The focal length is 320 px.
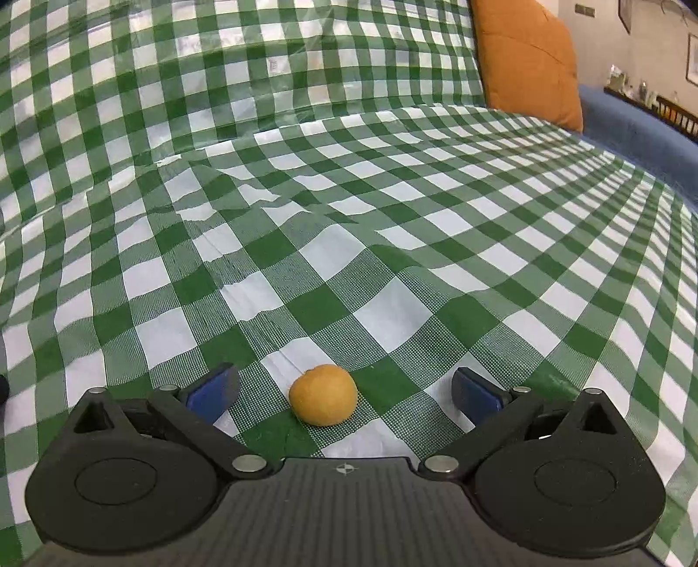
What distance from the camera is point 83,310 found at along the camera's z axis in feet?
0.537

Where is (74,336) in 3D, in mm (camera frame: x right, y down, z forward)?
(-168, 28, 150)

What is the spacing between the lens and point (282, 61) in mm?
373

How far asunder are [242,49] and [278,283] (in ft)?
1.214

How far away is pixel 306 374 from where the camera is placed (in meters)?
0.128

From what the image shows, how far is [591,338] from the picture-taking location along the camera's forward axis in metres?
0.152

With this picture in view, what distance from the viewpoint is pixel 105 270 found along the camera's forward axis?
0.191m

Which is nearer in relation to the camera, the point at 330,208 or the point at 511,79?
the point at 330,208

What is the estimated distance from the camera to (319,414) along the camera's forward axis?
11.9 centimetres

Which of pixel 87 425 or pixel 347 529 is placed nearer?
pixel 347 529

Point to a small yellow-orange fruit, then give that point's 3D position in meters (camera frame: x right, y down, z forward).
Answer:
(324, 394), at (-0.008, 0.039, 0.120)

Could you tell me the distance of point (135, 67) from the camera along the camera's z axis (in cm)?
27.1

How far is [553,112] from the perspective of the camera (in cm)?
61.8

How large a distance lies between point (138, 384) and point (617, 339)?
273mm

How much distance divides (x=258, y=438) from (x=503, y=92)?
30.24 inches

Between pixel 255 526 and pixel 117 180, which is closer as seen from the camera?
pixel 255 526

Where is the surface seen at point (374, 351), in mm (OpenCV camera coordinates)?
(14, 29, 155)

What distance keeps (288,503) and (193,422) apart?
0.036m
